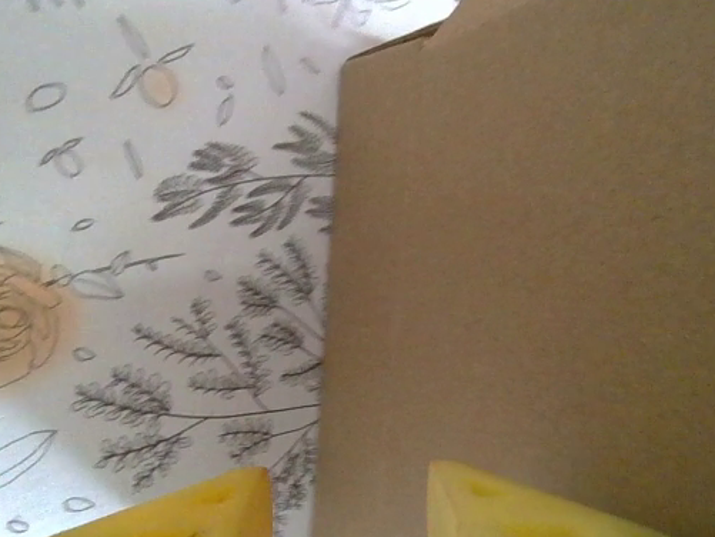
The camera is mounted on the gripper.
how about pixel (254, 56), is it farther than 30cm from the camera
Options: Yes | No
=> No
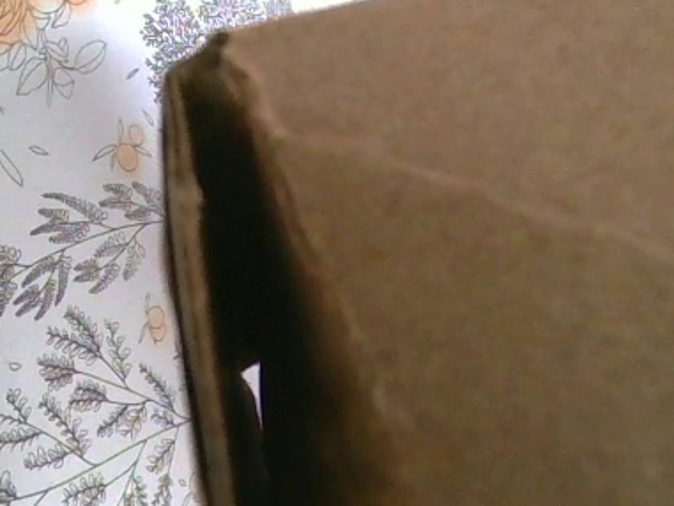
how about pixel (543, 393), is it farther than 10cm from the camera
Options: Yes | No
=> No
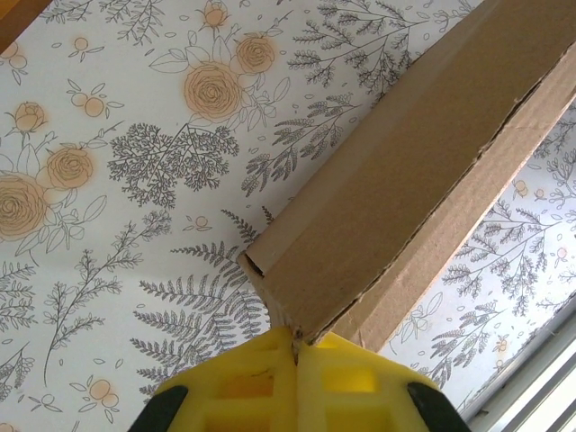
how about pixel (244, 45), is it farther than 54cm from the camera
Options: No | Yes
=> No
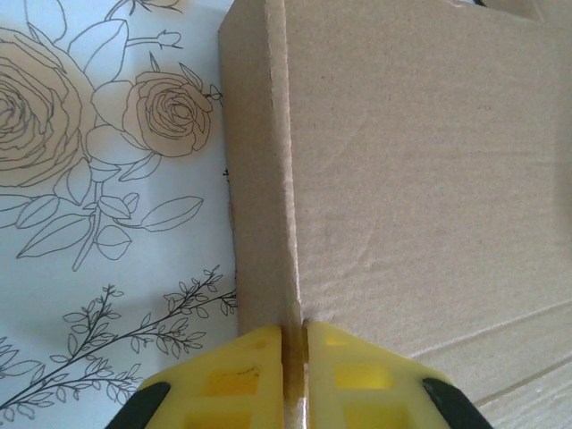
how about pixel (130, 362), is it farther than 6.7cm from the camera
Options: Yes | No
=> Yes
